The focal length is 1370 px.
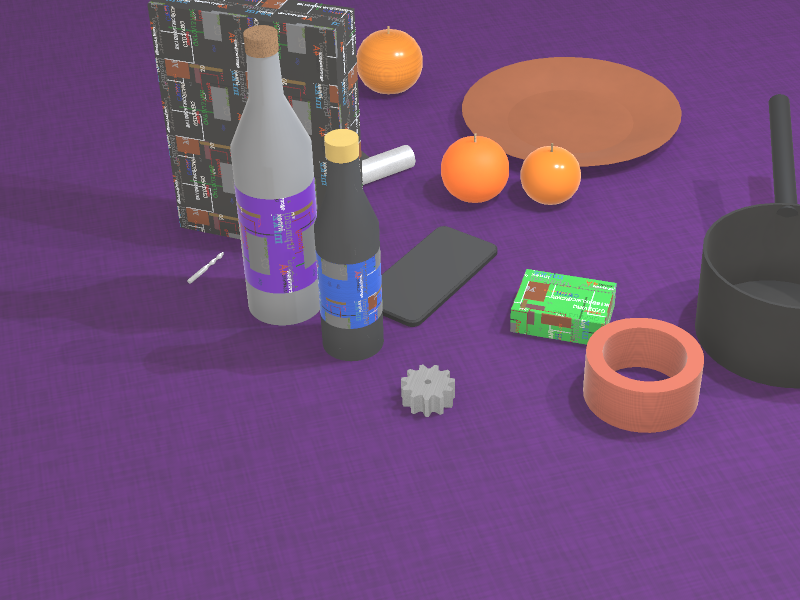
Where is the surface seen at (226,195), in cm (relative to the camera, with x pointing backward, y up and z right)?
(-145.5, 11.1, -18.4)

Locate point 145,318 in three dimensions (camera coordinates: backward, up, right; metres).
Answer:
(-1.381, -0.019, -0.256)

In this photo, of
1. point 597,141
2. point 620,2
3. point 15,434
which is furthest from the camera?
point 620,2

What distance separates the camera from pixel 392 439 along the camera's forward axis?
1.232 meters

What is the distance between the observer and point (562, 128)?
164.7cm

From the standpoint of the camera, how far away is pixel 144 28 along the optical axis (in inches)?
74.58

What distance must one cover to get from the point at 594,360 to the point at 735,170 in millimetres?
442

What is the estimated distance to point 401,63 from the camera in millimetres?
1681

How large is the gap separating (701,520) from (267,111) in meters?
0.522

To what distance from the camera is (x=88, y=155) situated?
163.2 centimetres

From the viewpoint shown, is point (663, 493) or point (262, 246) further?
point (262, 246)

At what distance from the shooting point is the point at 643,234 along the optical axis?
4.840 feet

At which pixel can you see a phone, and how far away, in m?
(432, 274), 1.414 m

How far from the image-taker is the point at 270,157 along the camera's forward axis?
1251 mm

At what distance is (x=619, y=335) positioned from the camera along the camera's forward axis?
1.273 meters

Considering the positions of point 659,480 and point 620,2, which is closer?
point 659,480

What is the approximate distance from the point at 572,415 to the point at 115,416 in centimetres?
42.0

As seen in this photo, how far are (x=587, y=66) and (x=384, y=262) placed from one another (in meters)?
0.467
